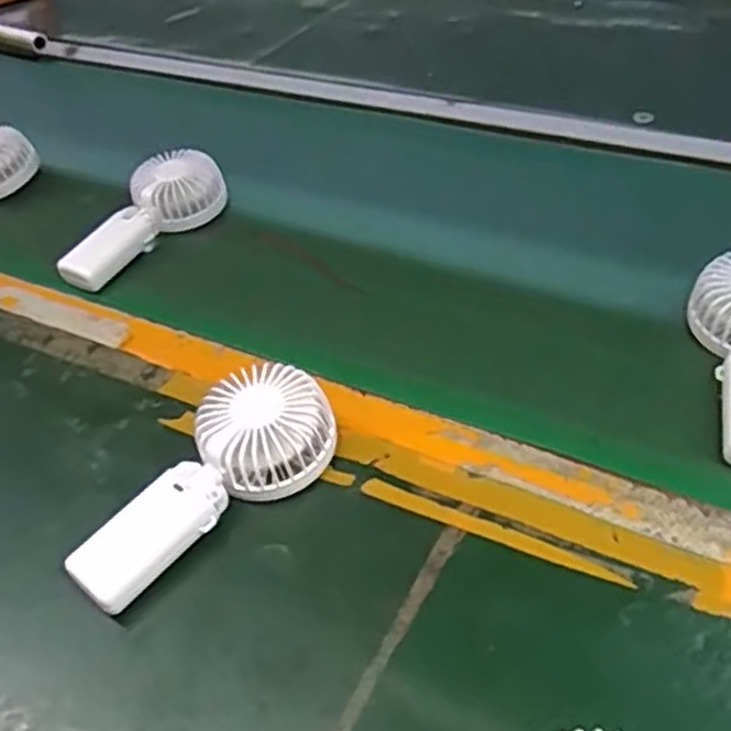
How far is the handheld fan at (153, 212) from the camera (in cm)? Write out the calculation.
Edge pixels: (56, 268), (219, 167)
Actual size ~ 18.3 cm
Size in the image = sqrt((219 - 56)**2 + (268 - 167)**2) = 192 px
Focal length ~ 790 px
Depth = focal length * actual size / size in the image = 790 * 18.3 / 192 = 75.3 cm
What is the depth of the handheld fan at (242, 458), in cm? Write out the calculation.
Edge pixels: (64, 568), (325, 393)
Actual size ~ 19.5 cm
Size in the image = sqrt((325 - 64)**2 + (568 - 393)**2) = 314 px
Depth = focal length * actual size / size in the image = 790 * 19.5 / 314 = 49.1 cm
